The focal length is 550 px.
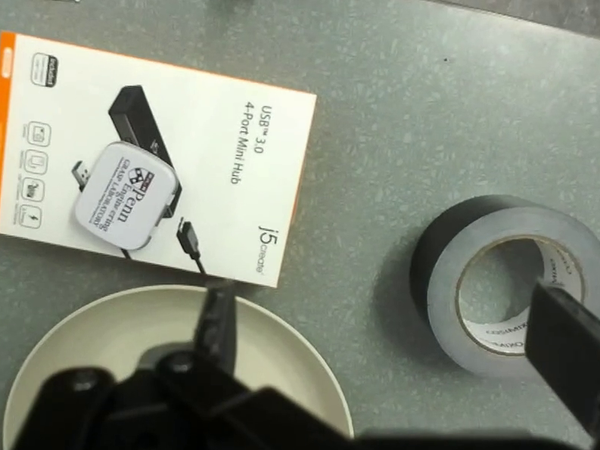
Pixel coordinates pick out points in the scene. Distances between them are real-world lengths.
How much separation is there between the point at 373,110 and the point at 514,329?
0.603ft

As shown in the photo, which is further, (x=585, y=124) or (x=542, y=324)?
(x=585, y=124)

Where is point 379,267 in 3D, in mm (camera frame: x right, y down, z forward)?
(57, 31, 407)

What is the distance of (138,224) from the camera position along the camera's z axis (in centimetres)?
33.7

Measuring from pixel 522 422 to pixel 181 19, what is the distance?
0.39 meters

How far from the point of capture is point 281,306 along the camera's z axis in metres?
0.41

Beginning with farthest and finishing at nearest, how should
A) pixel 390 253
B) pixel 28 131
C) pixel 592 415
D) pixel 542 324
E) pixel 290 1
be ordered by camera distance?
1. pixel 390 253
2. pixel 290 1
3. pixel 28 131
4. pixel 542 324
5. pixel 592 415

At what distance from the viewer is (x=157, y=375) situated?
11.1 cm

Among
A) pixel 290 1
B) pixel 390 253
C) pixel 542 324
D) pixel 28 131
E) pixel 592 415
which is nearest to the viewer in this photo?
pixel 592 415

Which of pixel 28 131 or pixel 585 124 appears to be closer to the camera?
pixel 28 131

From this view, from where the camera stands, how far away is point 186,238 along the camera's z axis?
354 millimetres

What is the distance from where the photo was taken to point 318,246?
403 mm

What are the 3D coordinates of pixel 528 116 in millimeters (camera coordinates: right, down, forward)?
(155, -74, 389)

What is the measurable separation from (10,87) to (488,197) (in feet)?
1.05

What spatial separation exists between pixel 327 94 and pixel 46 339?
256mm

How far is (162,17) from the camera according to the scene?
371 mm

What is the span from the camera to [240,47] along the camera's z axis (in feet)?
1.23

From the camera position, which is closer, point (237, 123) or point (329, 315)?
point (237, 123)

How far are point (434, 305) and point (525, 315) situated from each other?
0.09m

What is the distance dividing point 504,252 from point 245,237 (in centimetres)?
18.9

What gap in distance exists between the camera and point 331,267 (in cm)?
40.6

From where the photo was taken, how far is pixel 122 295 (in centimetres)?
36.9

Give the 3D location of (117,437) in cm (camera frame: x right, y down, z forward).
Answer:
(-3.6, 4.2, 10.6)
